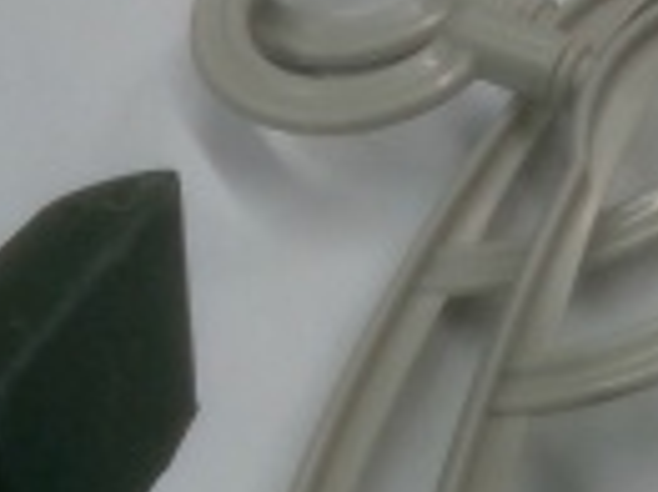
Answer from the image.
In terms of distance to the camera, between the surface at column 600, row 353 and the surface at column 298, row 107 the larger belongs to the surface at column 298, row 107.
